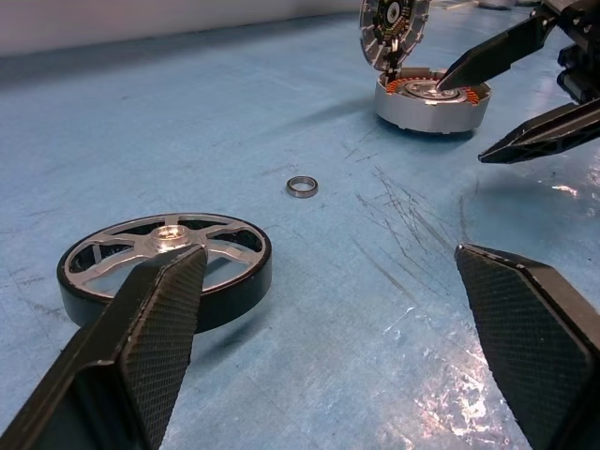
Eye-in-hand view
Operator: What's the camera's distance to the motor housing at pixel [431, 97], in centimetres?
Robot: Maybe 29.2 centimeters.
Operator: I need the actual distance from the motor housing at pixel [431, 97] to pixel [300, 189], not the on-screen one. [centimetres]
Robot: I get 14.3 centimeters.
Operator: For pixel [222, 336] and pixel [480, 50], whose distance to the camera is larger?
Robot: Pixel [480, 50] is the more distant one.
